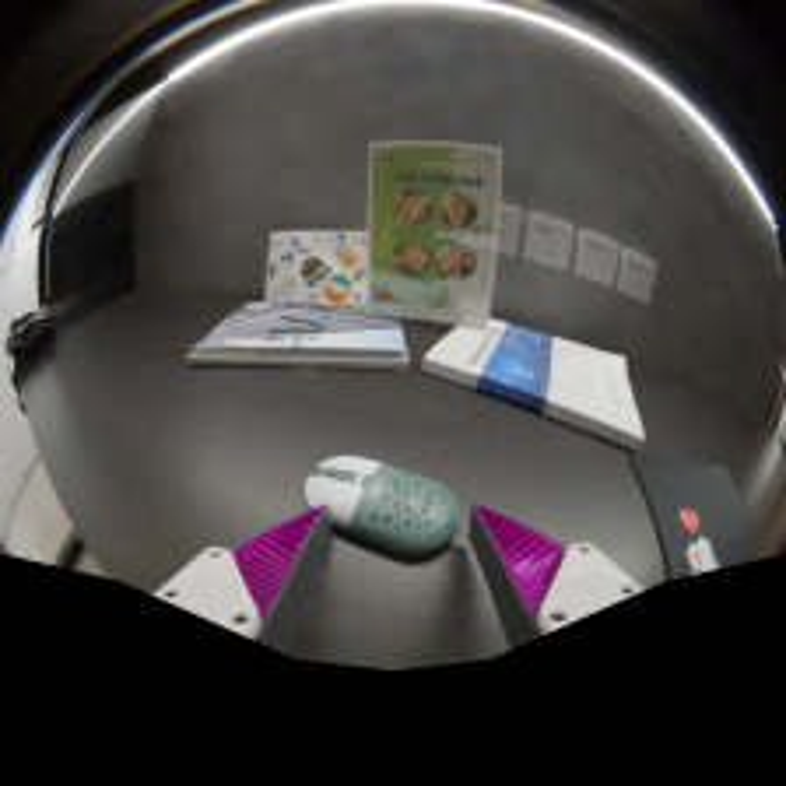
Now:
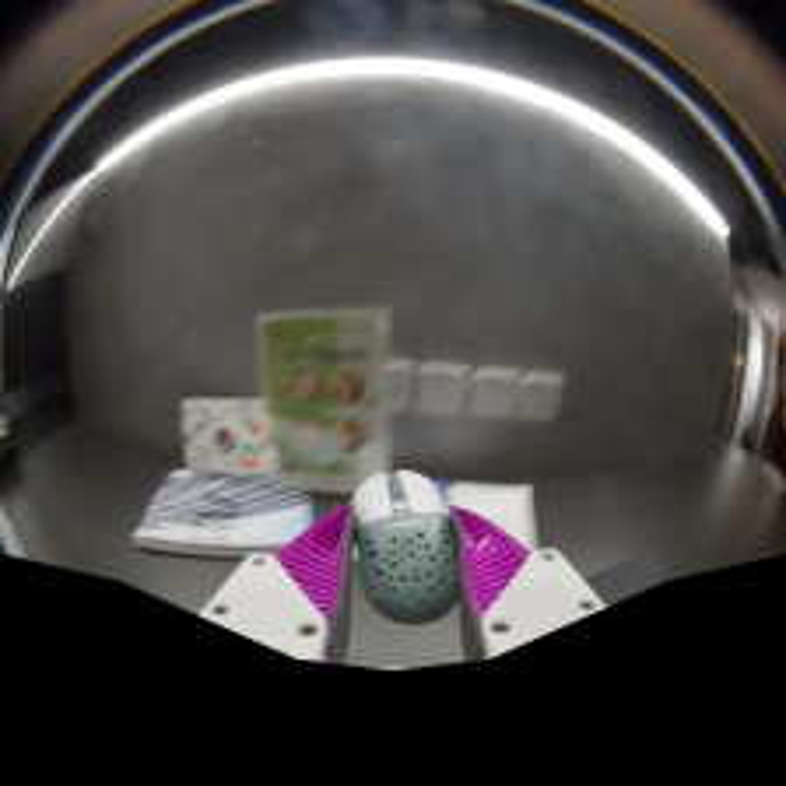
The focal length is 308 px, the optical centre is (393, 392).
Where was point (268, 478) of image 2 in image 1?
[357, 308]
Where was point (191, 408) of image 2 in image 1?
[278, 240]
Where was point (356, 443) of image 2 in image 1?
[461, 272]
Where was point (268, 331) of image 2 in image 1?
[380, 157]
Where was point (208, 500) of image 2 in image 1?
[287, 320]
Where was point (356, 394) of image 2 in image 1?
[468, 219]
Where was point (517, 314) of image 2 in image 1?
[617, 191]
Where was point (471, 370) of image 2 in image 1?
[576, 229]
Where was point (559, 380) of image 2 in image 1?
[652, 266]
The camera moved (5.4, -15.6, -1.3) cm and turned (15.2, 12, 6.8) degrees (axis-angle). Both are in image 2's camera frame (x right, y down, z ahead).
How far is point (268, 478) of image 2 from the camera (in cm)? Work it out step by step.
In image 1: (357, 308)
Lens distortion: too large to triangulate
Depth by eye: about 53.6 cm
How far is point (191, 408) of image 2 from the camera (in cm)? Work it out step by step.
In image 1: (278, 240)
Lens distortion: too large to triangulate
Depth by eye: about 52.4 cm
